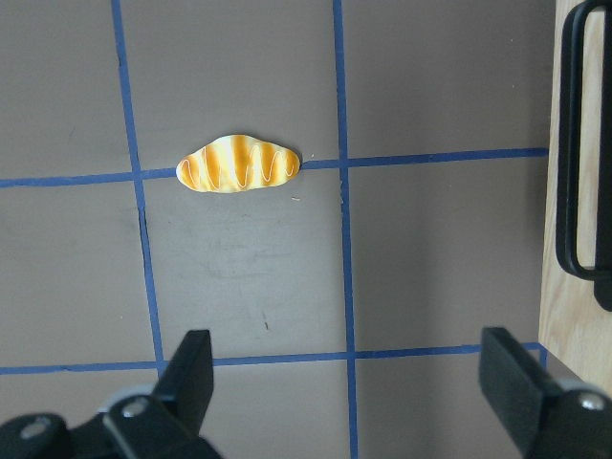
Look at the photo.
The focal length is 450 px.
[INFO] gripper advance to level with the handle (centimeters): 19.4
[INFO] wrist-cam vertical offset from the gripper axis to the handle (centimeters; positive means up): 13.5
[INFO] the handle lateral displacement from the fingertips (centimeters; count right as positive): 16.8
